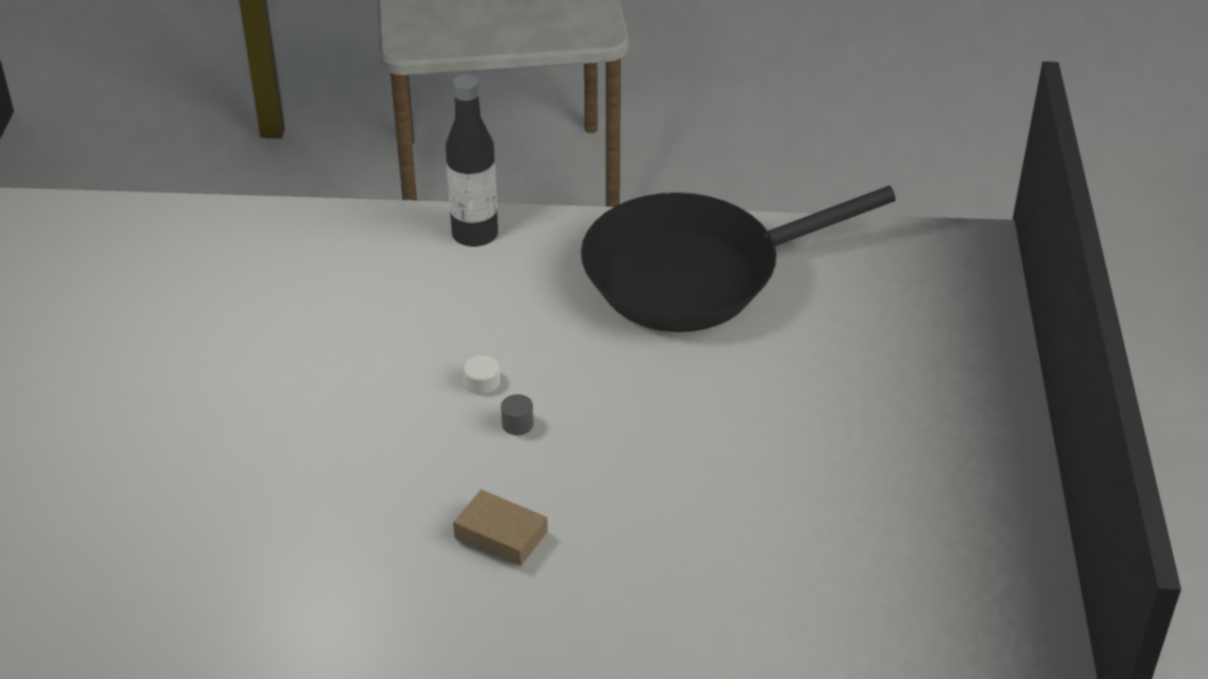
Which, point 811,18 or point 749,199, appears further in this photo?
point 811,18

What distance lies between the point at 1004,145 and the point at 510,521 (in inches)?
84.10

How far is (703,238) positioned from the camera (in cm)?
233.9

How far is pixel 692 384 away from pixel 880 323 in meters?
0.253

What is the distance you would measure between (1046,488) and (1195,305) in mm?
1542

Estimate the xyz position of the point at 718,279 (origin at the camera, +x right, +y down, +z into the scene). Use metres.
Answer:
(0.142, -0.074, 2.279)

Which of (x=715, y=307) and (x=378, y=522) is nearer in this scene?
(x=378, y=522)

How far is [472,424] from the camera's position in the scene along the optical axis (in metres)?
2.098

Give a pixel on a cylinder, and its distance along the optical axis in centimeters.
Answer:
(481, 374), 212.2 centimeters

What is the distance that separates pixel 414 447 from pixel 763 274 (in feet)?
1.604

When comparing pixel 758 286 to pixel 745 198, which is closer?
pixel 758 286

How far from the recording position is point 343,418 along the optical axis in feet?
6.908

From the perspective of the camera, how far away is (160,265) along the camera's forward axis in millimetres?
2306

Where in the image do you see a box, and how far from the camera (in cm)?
(500, 527), 194.9 cm

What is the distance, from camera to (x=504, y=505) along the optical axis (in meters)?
1.972

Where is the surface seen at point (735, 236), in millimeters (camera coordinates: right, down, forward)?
(166, -130, 2322)

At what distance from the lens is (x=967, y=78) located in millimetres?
3966

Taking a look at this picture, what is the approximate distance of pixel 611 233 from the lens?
2315 millimetres

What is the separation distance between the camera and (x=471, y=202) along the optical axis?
2284 millimetres
